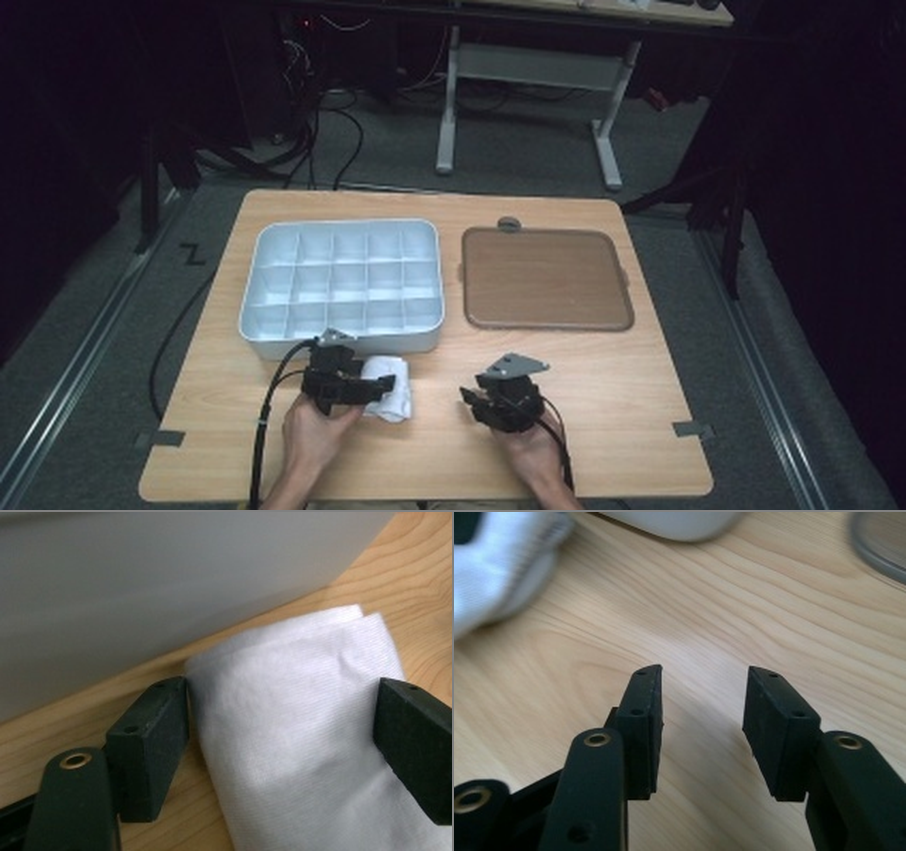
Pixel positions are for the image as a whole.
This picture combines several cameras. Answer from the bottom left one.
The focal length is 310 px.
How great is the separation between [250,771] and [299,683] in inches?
1.22

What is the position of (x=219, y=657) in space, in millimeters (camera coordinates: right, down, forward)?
(-2, -8, 109)

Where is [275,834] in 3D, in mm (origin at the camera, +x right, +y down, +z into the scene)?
(16, 49, 97)

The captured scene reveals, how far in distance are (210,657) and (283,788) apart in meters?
0.047

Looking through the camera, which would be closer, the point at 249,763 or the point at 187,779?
the point at 249,763

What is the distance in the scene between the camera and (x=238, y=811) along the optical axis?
0.360ft

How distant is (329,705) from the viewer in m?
0.095

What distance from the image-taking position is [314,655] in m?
0.099

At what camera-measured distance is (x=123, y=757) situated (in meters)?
0.071

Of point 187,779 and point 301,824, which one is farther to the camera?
point 187,779

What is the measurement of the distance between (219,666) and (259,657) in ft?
0.063

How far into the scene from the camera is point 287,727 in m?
0.094

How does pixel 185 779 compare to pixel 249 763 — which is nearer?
pixel 249 763

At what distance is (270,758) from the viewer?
0.303ft

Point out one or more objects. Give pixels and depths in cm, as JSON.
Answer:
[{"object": "cloth", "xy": [291, 724], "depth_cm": 9.4}]

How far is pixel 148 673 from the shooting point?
0.147m

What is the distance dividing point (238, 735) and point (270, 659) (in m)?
0.032

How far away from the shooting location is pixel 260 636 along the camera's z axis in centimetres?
12.2
